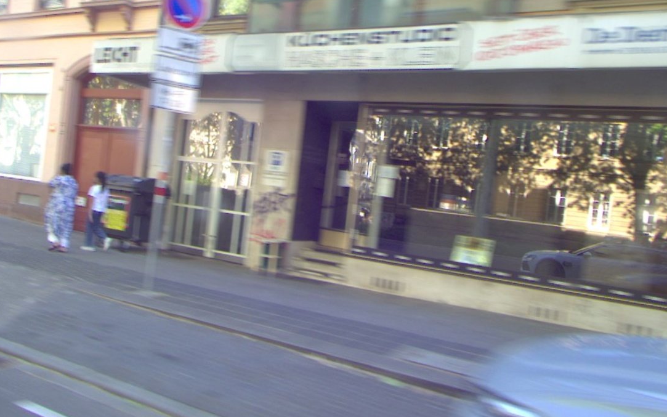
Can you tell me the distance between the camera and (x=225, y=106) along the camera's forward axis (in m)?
12.5

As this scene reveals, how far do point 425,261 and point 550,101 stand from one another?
2.97 meters

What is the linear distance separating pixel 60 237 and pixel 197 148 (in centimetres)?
350

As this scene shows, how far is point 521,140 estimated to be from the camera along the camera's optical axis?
12386mm

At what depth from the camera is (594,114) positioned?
900cm

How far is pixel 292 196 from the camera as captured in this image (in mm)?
11213

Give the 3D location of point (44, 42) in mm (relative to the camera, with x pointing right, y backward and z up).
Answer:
(-7297, -14773, 4035)

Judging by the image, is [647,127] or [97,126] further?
[97,126]

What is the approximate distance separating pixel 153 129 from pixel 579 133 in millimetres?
8383

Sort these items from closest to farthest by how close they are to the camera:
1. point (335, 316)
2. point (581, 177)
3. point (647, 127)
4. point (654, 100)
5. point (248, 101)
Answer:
point (335, 316)
point (654, 100)
point (647, 127)
point (248, 101)
point (581, 177)

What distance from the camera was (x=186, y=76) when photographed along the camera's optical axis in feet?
25.8

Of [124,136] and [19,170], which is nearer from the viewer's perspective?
[124,136]

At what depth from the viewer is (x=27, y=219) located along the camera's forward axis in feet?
47.9

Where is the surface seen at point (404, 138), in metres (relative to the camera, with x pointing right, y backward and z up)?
(1.62, -14.33, 1.55)

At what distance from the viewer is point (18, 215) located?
14.8 metres

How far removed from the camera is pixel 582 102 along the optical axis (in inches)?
357

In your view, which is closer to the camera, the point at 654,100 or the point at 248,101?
the point at 654,100

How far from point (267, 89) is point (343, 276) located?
3.70 meters

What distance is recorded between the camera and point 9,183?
1510 centimetres

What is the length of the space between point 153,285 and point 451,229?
537cm

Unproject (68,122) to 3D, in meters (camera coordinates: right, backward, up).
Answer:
(-6.46, -14.33, 2.02)

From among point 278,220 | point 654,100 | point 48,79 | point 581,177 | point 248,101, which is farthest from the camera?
point 581,177

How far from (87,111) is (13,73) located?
7.90 ft
